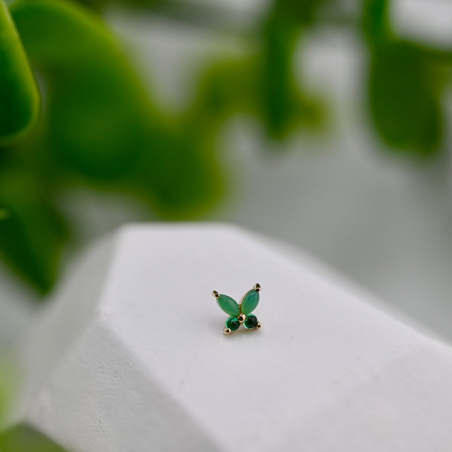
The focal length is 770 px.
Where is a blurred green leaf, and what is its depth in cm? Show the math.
Pixel: (406, 99)
Edges: (390, 43), (421, 157)
Size in pixels = sqrt((421 - 390)**2 + (157 - 43)**2) = 118 px
Physical size ~ 2.4 cm
Depth = focal length * physical size / size in pixels = 770 * 2.4 / 118 = 15.7 cm
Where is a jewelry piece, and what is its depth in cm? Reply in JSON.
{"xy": [240, 310], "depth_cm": 10.3}
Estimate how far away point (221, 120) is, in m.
0.166
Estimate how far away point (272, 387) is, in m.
0.095
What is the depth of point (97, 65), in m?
0.131
